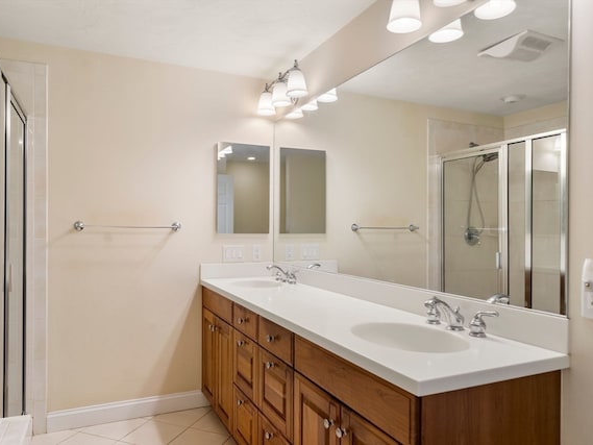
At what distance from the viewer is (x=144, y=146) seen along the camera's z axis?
2676 millimetres

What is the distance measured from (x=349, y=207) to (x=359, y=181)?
0.17 m

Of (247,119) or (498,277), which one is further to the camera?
(247,119)

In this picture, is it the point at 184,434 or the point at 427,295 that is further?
the point at 184,434

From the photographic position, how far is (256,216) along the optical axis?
299 centimetres

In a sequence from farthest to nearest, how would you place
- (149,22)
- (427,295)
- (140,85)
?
(140,85), (149,22), (427,295)

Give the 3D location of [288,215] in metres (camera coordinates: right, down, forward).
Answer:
(-0.06, -0.05, 2.91)

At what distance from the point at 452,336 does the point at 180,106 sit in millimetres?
2197

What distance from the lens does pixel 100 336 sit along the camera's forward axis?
8.40ft

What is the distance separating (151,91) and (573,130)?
2.35m

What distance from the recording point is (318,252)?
104 inches

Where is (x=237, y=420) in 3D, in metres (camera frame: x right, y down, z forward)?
(-0.30, 1.00, 2.13)

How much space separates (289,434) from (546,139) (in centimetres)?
135

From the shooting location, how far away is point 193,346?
2809 millimetres

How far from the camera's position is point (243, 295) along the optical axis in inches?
84.6

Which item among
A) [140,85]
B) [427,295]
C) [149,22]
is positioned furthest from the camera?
[140,85]

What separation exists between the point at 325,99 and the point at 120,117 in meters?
1.29

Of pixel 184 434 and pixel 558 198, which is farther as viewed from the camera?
pixel 184 434

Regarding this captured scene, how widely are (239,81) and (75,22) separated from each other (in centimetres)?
108

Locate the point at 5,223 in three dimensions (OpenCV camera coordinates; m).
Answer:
(-1.35, 0.00, 1.92)

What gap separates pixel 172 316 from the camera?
2747 mm

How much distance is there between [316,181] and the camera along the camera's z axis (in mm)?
2682

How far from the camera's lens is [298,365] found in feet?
5.04
